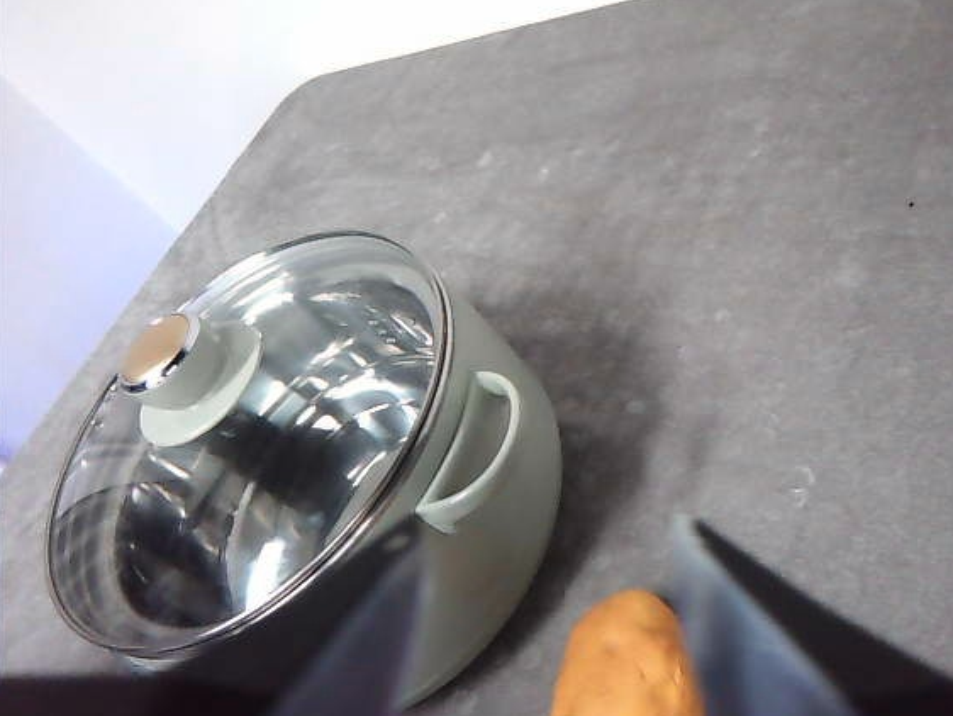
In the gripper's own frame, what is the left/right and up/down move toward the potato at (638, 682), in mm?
Right: 35 millimetres, then down: 150 millimetres
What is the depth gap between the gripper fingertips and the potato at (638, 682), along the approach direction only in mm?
Approximately 127 millimetres
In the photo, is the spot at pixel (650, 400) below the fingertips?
No
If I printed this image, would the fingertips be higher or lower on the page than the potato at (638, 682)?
Higher
